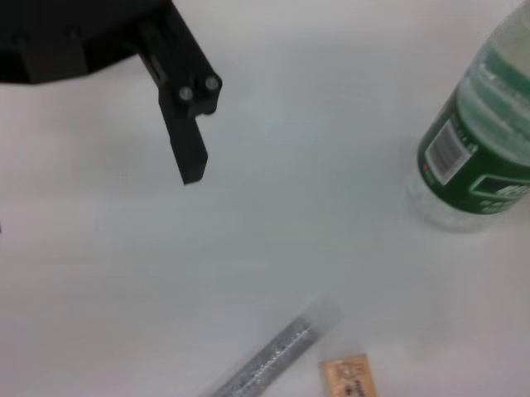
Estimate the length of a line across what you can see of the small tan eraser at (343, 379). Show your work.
Physical span ~ 2.3 cm
Edge pixels: (324, 383), (371, 374)
Span in the image = sqrt((371 - 324)**2 + (383 - 374)**2) = 48 px
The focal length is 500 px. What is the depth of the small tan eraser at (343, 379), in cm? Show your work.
Distance = focal length * physical span / span in the image = 500 * 2.3 / 48 = 24.0 cm
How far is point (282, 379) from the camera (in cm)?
23.9
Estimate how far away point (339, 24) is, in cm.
34.4
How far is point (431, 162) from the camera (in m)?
0.249
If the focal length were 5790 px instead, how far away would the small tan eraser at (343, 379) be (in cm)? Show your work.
Distance = focal length * physical span / span in the image = 5790 * 2.3 / 48 = 277.4 cm
